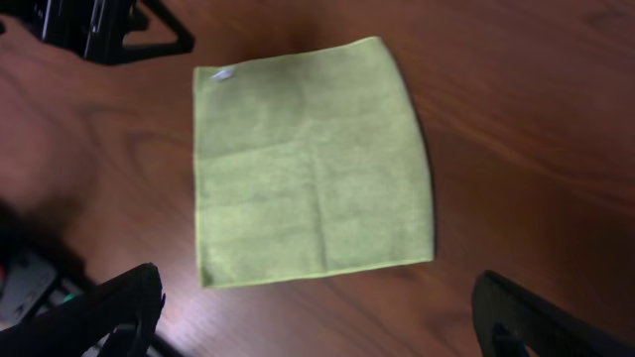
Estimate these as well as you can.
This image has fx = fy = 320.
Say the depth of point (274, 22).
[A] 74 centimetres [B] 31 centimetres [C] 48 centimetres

[C]

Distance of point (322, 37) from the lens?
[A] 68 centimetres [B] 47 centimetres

[B]

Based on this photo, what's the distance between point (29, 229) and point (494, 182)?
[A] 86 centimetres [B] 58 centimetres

[B]

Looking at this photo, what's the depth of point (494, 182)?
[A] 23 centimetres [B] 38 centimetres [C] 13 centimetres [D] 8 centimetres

[B]

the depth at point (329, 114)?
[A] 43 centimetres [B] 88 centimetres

[A]

